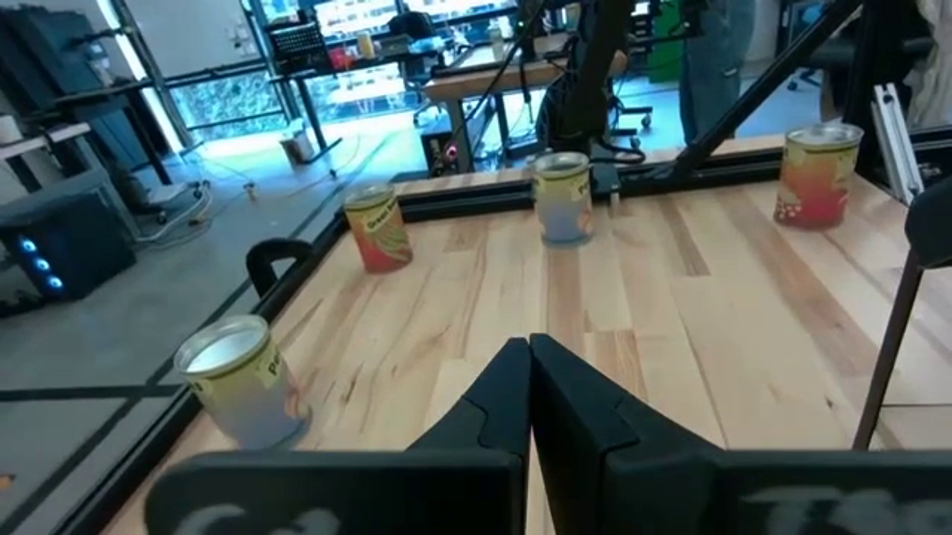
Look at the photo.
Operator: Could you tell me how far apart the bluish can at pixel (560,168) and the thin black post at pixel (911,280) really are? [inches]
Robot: 14.5in
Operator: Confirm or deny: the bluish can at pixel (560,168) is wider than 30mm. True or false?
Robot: true
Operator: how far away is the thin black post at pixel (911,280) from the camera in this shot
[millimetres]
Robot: 229mm
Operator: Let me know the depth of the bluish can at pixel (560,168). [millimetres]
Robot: 556mm
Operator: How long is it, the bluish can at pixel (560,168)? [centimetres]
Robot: 11.0cm
